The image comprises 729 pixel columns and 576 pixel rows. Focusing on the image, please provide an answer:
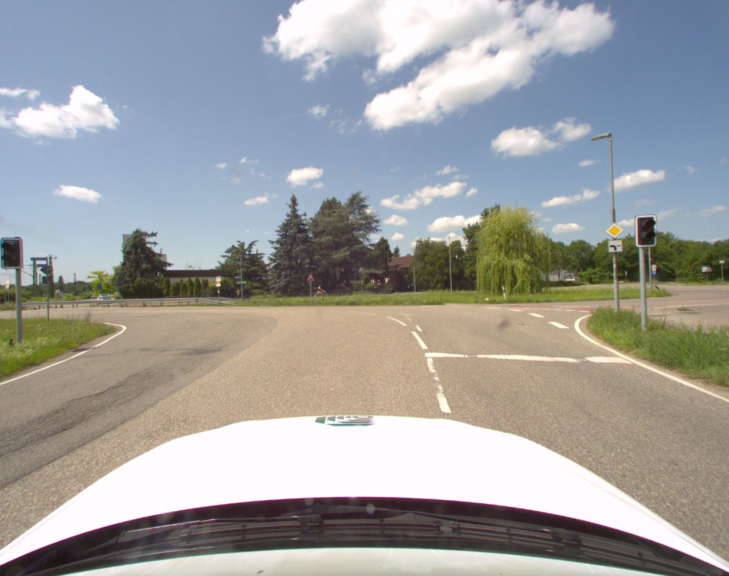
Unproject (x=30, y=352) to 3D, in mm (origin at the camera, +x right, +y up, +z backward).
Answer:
(-7587, -1440, -7564)

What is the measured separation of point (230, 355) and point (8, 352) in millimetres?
5425

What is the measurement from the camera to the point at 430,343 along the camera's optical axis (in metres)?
8.75

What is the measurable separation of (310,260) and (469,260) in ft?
113

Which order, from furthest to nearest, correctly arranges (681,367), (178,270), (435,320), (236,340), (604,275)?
(604,275) → (178,270) → (435,320) → (236,340) → (681,367)

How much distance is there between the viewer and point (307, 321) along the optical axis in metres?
13.9

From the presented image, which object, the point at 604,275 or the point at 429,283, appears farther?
the point at 604,275

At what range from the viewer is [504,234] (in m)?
36.4

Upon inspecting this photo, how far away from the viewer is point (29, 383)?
18.6ft

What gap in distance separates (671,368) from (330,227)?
51148 mm

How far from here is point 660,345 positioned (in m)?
6.78

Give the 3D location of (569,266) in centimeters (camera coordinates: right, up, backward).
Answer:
(4177, 443, -7661)

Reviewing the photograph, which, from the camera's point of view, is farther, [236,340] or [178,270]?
[178,270]

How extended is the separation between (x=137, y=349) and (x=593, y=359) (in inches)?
399

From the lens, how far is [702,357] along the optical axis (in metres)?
6.09

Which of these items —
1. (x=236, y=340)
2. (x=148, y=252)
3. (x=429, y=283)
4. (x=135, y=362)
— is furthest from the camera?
(x=429, y=283)

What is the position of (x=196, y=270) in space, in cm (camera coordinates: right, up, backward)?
(-2563, 268, -5240)

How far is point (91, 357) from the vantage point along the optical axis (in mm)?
7799

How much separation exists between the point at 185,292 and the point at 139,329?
115ft

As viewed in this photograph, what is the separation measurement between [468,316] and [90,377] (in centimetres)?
1251

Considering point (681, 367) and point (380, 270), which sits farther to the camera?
point (380, 270)

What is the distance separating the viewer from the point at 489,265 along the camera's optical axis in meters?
36.5

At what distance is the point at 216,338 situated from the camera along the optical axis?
395 inches
